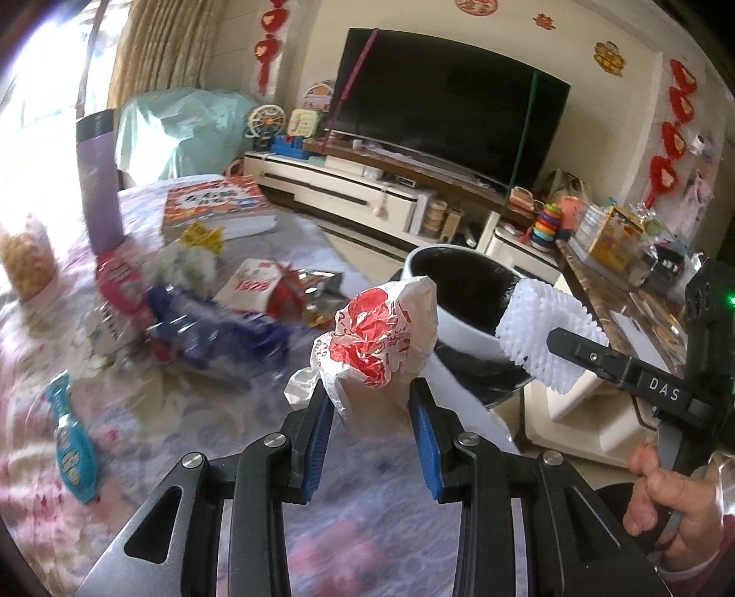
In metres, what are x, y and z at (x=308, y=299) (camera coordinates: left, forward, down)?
(0.051, 0.228, -0.013)

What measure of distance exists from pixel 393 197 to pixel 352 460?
4.249ft

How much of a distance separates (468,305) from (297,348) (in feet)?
0.948

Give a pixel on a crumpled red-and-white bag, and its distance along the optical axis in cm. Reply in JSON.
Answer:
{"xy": [381, 340], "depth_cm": 10.3}

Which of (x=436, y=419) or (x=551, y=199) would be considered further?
(x=551, y=199)

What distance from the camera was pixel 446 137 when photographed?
1.173 metres

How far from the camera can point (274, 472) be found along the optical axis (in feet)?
0.214

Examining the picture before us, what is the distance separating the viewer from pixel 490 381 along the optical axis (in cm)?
26.3

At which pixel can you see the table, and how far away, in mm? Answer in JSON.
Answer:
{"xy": [377, 528], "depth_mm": 135}

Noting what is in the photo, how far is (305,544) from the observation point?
118 mm

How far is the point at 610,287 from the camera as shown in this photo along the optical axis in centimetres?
67.9

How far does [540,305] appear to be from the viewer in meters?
0.175

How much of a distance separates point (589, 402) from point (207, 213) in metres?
1.180

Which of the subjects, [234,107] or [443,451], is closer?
[443,451]

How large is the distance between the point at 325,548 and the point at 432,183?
1342 mm

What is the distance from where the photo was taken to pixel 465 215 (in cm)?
142.1

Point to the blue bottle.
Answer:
(74, 453)

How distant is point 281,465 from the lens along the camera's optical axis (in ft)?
0.226

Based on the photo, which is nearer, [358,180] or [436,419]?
[436,419]

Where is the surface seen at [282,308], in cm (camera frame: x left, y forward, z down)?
(7.0, 21.7, -0.6)
